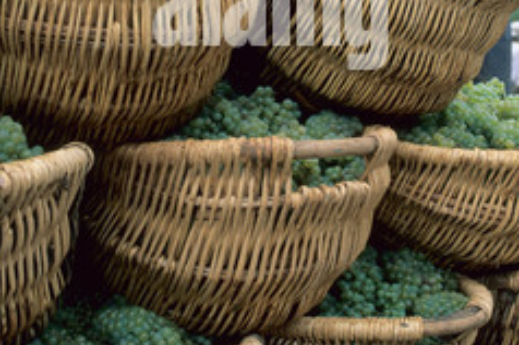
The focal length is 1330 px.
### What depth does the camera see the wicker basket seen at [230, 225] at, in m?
2.719 meters.

